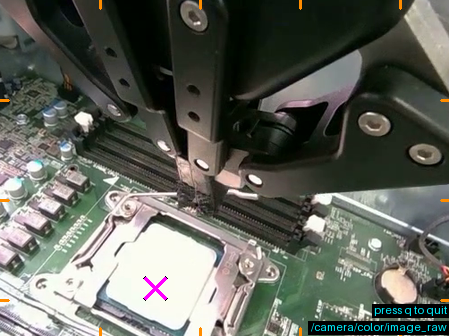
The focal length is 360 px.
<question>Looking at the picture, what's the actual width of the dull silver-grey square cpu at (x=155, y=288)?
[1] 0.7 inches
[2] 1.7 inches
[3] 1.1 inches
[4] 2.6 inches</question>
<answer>2</answer>
